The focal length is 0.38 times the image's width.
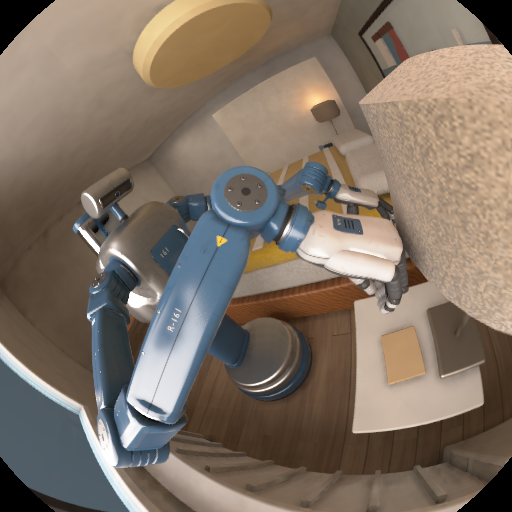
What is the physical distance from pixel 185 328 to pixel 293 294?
1.245m

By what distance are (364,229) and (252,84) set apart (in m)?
4.182

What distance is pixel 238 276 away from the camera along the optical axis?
200mm

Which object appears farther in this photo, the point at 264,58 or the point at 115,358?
the point at 264,58

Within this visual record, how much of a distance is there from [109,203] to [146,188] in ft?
14.982

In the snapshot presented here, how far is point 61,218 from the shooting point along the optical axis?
7.576 ft

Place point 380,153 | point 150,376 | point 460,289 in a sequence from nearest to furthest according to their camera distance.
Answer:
point 460,289, point 150,376, point 380,153

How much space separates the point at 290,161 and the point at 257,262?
2.691 m

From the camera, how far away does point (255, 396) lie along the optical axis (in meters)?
1.046

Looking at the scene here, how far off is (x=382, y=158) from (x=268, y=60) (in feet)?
13.646

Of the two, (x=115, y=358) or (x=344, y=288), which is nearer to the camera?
(x=115, y=358)

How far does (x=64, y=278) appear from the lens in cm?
222.8

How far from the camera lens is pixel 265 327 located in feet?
4.176

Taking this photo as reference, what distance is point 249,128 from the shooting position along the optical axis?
115.72 inches

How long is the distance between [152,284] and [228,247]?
1.712 feet

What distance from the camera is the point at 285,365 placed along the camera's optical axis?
996mm

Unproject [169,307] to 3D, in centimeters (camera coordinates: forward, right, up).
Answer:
(18.1, -8.8, -5.2)

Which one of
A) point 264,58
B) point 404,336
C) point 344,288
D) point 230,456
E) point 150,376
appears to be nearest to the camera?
point 150,376

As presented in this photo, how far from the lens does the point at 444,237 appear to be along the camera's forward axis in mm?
119

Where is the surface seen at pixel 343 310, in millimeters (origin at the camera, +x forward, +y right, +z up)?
(1349, 665, -414)

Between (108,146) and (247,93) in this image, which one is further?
(247,93)

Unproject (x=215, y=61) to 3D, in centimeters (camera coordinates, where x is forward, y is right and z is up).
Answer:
(113.4, -37.1, 178.2)

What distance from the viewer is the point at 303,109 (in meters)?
2.509
